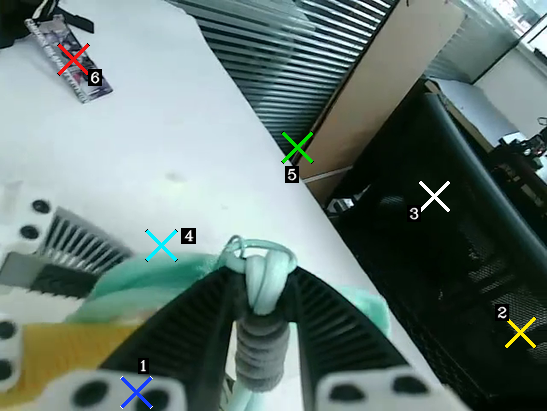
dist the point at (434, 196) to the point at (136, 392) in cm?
52.4 cm

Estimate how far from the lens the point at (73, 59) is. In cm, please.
44.2 cm

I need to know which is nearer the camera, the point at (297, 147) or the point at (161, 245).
the point at (161, 245)

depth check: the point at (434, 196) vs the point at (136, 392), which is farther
the point at (434, 196)

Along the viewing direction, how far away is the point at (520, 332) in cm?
48.9 cm

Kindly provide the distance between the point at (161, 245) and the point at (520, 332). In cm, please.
45.3 cm

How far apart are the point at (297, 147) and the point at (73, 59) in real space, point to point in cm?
88.9 cm

